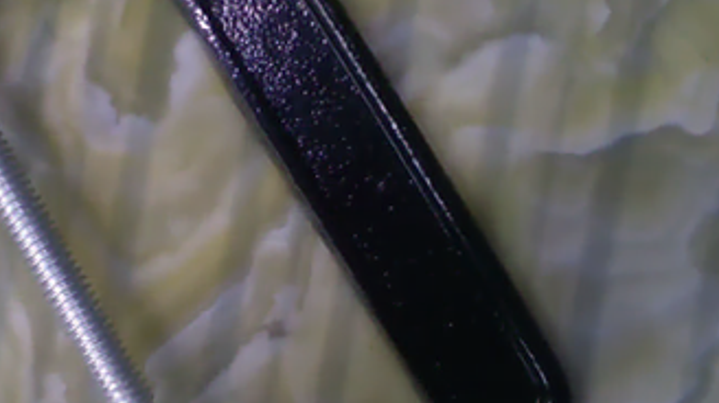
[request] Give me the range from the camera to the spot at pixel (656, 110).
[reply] 34.8 centimeters
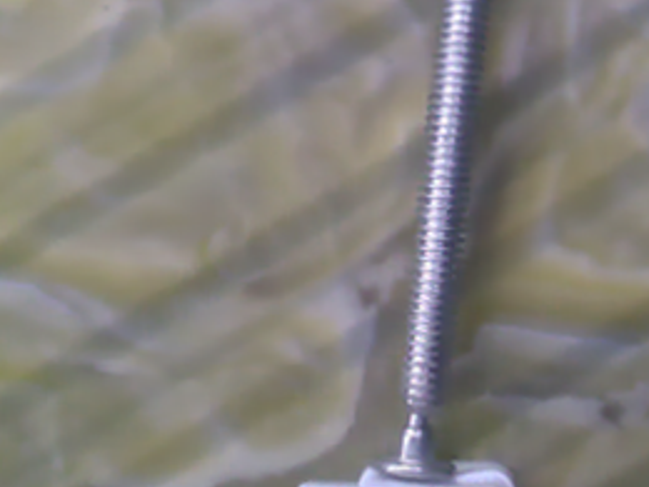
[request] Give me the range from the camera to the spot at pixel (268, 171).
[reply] 35.2 centimeters
